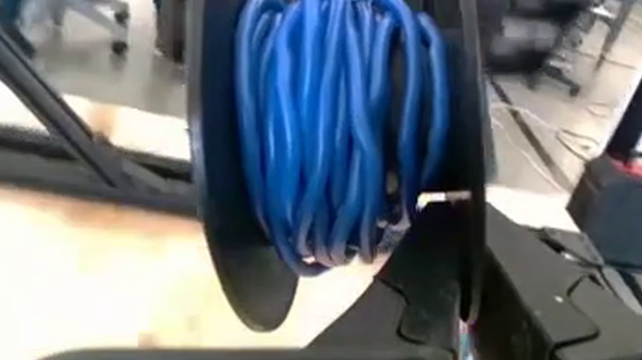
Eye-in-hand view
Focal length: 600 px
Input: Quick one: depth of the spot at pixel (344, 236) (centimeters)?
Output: Somewhere near 10.9 centimeters.
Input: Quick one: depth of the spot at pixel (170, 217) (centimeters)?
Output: Somewhere near 57.8 centimeters.
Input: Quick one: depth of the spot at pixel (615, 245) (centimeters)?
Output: Somewhere near 206.9 centimeters.
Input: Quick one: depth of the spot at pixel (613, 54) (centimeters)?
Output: Somewhere near 439.8 centimeters.
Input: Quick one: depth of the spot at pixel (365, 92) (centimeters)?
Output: Somewhere near 10.3 centimeters.
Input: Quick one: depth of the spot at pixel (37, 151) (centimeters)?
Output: Somewhere near 60.1 centimeters.
